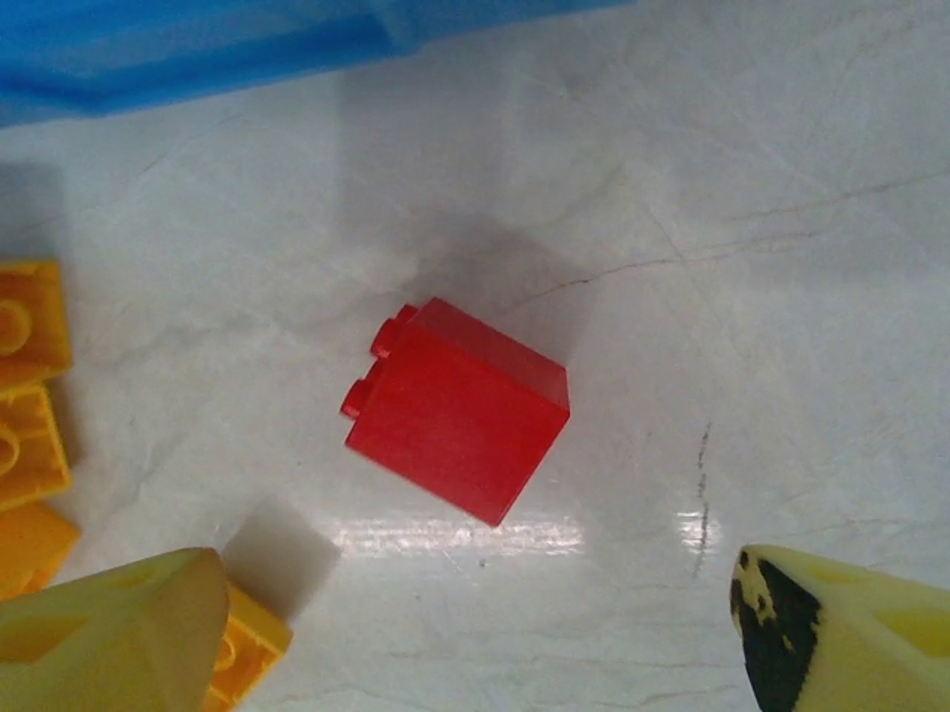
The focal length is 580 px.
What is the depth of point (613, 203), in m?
0.136
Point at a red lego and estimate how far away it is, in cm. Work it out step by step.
Pixel: (460, 408)
Edge pixels: (376, 363), (543, 455)
Size in the image = √((543 - 376)² + (455 - 363)²) = 191 px
Physical size ≈ 4.0 cm
Depth = focal length · physical size / size in the image = 580 · 4.0 / 191 = 12.1 cm
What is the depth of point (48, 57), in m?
0.090
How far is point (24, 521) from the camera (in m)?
0.172
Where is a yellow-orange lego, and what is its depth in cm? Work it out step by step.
Pixel: (34, 334)
Edge pixels: (35, 261), (35, 381)
Size in the image = 381 - 261 = 120 px
Physical size ≈ 3.2 cm
Depth = focal length · physical size / size in the image = 580 · 3.2 / 120 = 15.5 cm
